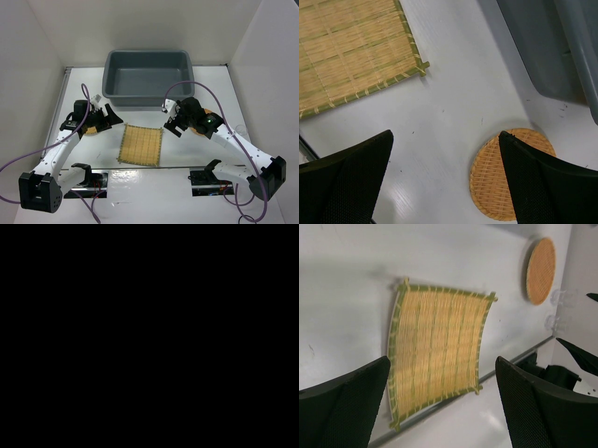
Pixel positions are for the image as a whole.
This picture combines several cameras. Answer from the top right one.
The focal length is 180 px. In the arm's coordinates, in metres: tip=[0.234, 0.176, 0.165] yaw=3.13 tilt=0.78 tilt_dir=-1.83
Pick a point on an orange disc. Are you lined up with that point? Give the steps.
Orange disc: pixel (495, 179)
Spot straight below the gripper: (427, 111)
Gap right in the image: about 0.117 m
Gap up in the image: about -0.127 m
Image right, in the arm's axes = (cos(yaw), sin(yaw)) = (cos(3.13), sin(3.13)) = (-1.000, 0.012)
Image up, in the arm's axes = (-sin(yaw), cos(yaw)) = (-0.012, -1.000)
Move = gap right * image right + gap up * image up = 0.117 * (-1.000, 0.012) + (-0.127) * (-0.012, -1.000) = (-0.115, 0.128) m
Goal = tip + move = (0.234, 0.176) + (-0.115, 0.128) = (0.119, 0.304) m
Length of the move = sqrt((-0.115)^2 + 0.128^2) = 0.172 m
Lined up (within 0.02 m)? 0.172 >= 0.02, so no
